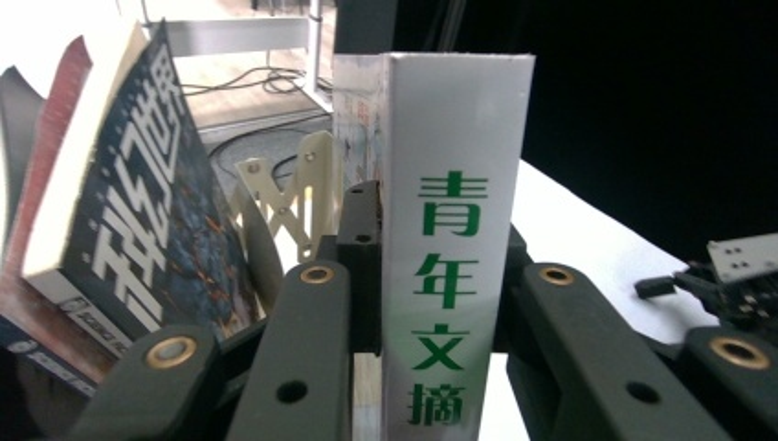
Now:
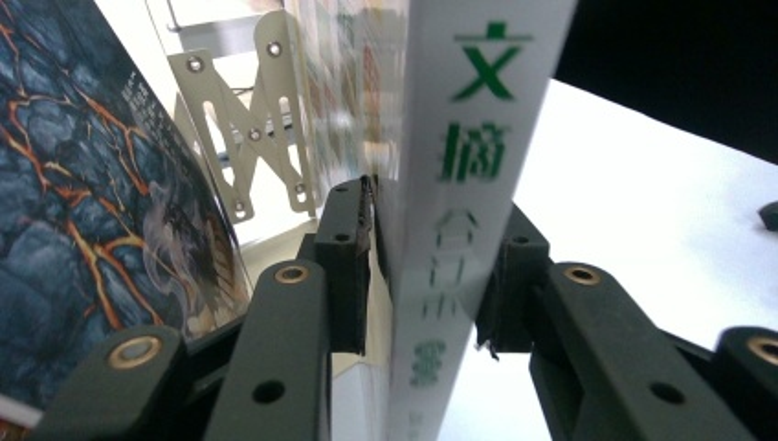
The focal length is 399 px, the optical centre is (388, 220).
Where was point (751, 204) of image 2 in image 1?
[631, 278]
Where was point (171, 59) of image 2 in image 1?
[240, 166]
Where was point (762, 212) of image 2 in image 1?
[636, 285]
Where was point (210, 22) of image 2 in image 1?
[181, 22]
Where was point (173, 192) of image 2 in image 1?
[238, 267]
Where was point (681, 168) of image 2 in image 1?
[590, 241]
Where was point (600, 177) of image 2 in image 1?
[532, 245]
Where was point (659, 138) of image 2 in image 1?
[577, 213]
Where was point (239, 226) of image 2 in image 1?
hidden
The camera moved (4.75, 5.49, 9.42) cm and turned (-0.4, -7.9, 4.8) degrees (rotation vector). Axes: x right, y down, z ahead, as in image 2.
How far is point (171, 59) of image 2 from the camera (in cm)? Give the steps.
Same point in image 1: (240, 166)
Lens distortion: small
With the camera's turn undone = (240, 166) rotated by (0.4, 7.9, -4.8) degrees = (296, 175)
Parallax in x = 296 − 171 = 125 px
Pixels from centre = 296 − 388 = -92 px
Depth = (focal length × move right − pixels from centre × move ahead) / parallax = (399 × 4.75 − (-92) × 9.42) / 125 = (1895.25 − (-866.64)) / 125 = 2761.89 / 125 = 22.1 cm
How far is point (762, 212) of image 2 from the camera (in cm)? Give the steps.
Same point in image 1: (636, 285)
Lens distortion: small
With the camera's turn undone = (636, 285) rotated by (0.4, 7.9, -4.8) degrees = (725, 263)
Parallax in y = 263 − 212 = 51 px
Pixels from centre = 263 − 220 = 43 px
Depth = (focal length × move down − pixels from centre × move ahead) / parallax = (399 × 5.49 − 43 × 9.42) / 51 = (2190.51 − 405.06) / 51 = 1785.45 / 51 = 35.0 cm
